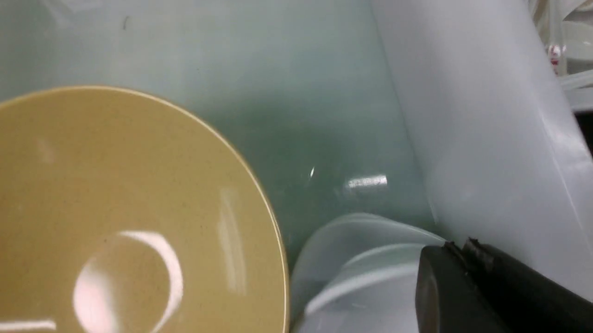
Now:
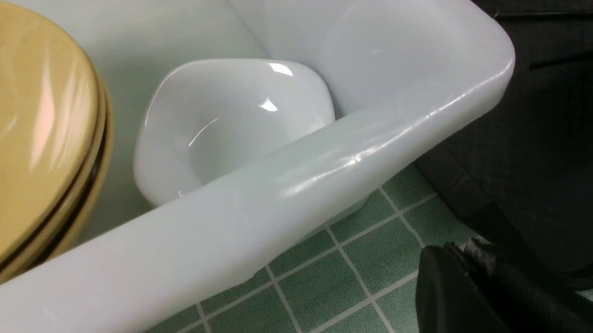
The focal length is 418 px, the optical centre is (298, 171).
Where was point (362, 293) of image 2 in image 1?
out of view
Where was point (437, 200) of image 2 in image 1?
out of view
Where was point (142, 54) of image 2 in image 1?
[287, 119]
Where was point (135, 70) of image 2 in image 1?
[276, 139]
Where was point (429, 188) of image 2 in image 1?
out of view
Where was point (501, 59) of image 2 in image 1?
out of view
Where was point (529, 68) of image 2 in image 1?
out of view
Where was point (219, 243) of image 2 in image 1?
out of view
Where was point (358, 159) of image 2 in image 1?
out of view
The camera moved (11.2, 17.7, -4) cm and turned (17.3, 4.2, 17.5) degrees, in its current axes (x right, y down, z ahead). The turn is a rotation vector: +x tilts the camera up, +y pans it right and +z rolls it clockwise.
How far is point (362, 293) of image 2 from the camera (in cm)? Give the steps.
Match in image 1: out of view, so can't triangulate
Estimated depth ≈ 26.5 cm
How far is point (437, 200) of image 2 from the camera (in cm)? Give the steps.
Match in image 1: out of view, so can't triangulate
Estimated depth ≈ 29.5 cm
